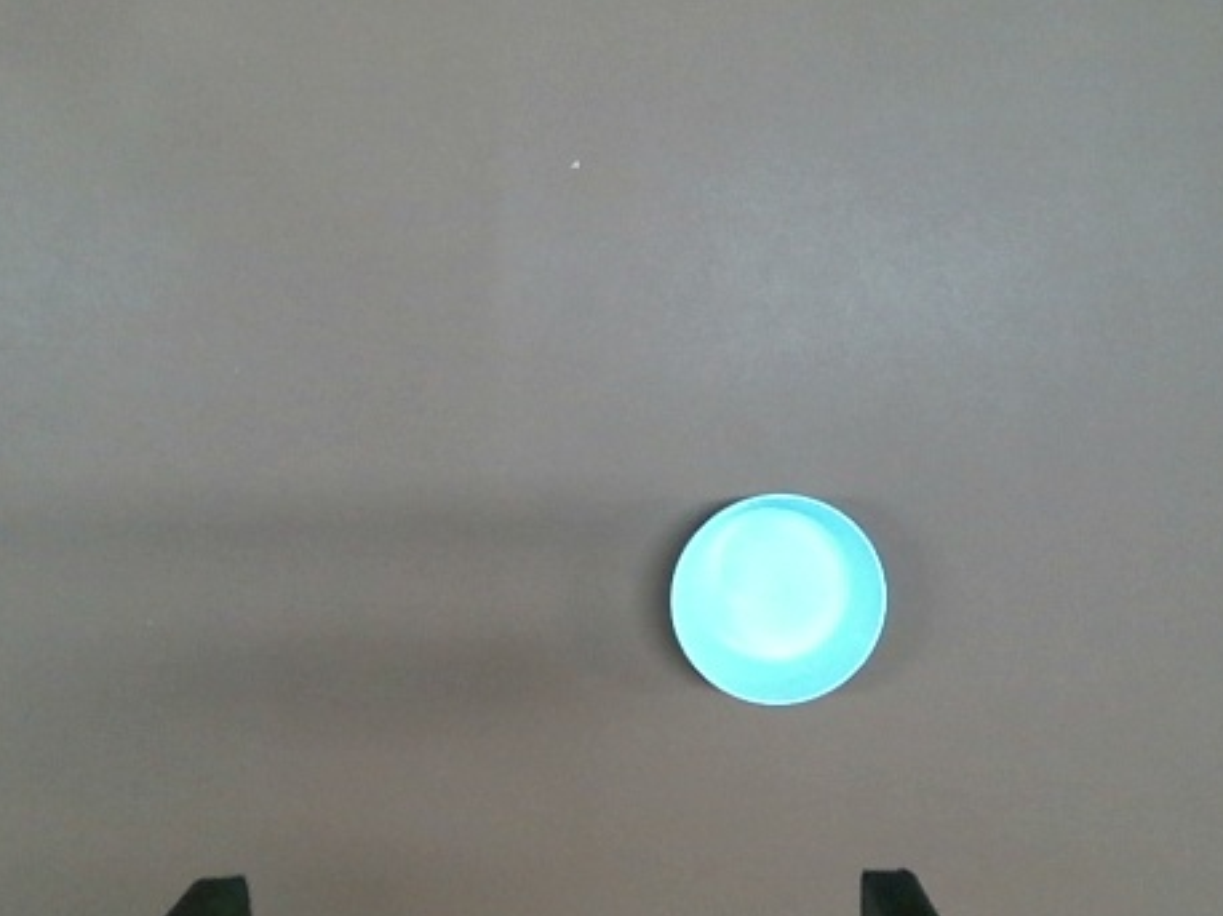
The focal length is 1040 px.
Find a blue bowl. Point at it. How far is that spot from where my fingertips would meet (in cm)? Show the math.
Where the fingertips would meet: pixel (558, 890), depth ≈ 16.4 cm
Blue bowl: pixel (778, 599), depth ≈ 61.3 cm
Ahead = object depth - fingertip depth = 61.3 - 16.4 = 44.9 cm
Right of the fingertips ≈ 10.1 cm
Down from the fingertips ≈ -0.9 cm
Straight-line distance = sqrt(ahead^2 + right^2 + down^2) = sqrt(44.9^2 + 10.1^2 + (-0.9)^2) = 46.0 cm
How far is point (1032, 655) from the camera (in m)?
0.625
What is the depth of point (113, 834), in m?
0.660
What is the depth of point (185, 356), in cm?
62.1
